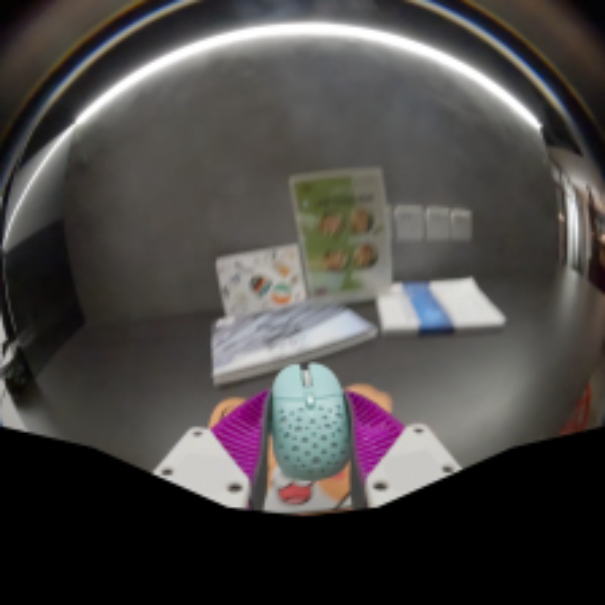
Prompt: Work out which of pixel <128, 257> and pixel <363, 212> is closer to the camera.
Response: pixel <363, 212>

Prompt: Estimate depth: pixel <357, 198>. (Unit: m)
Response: 0.487

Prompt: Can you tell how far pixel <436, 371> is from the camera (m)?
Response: 0.322

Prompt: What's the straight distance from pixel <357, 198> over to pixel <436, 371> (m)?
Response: 0.391

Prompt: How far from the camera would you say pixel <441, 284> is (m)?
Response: 0.570

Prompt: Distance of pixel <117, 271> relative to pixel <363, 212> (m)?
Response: 0.761

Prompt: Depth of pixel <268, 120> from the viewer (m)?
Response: 0.470

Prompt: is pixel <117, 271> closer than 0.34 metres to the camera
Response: no

